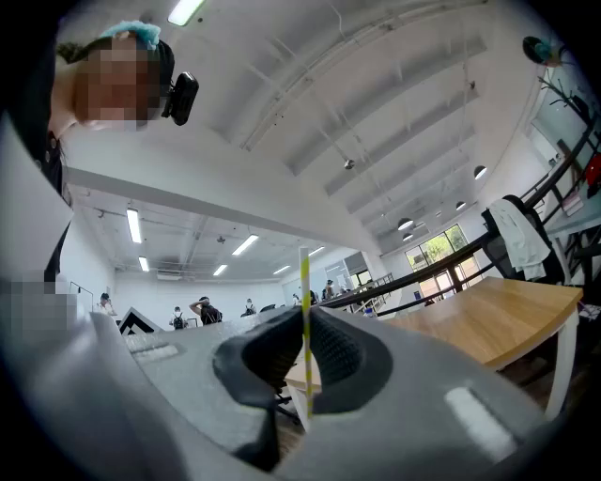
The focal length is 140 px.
<question>What's the z-distance of the point at (435, 258) from the camera (m)? Digits only.</question>
<answer>5.03</answer>
<question>How long would a straight line from the point at (181, 293) to the point at (435, 258) be (m)? Digits only.</question>
<answer>10.96</answer>
<question>I need to know: is the point at (427, 255) over 3 m from the camera?</question>
<answer>Yes.</answer>
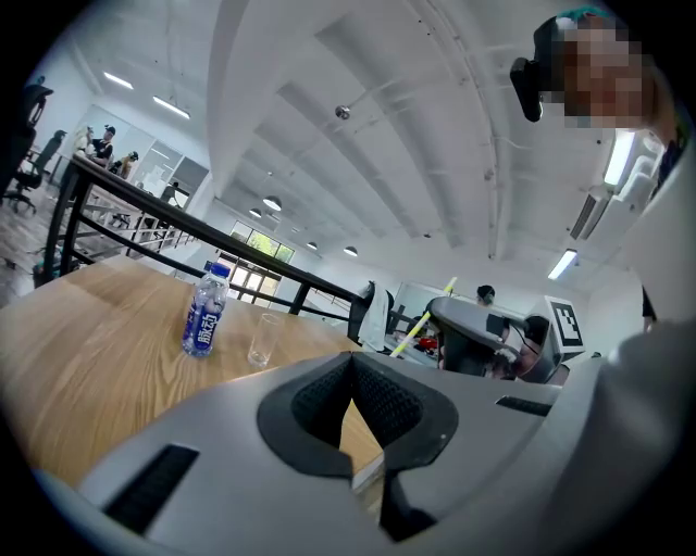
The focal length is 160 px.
<question>What's the z-distance of the point at (384, 152) from the camera (m)? Digits only.</question>
<answer>2.93</answer>
<question>How long would a straight line from the bottle seen at (203, 314) to the cup seen at (262, 340) be (m)? Digits only.</question>
<answer>0.16</answer>
<question>I need to know: is the cup seen at (262, 340) over 0.77 m from the camera?</question>
<answer>No.</answer>
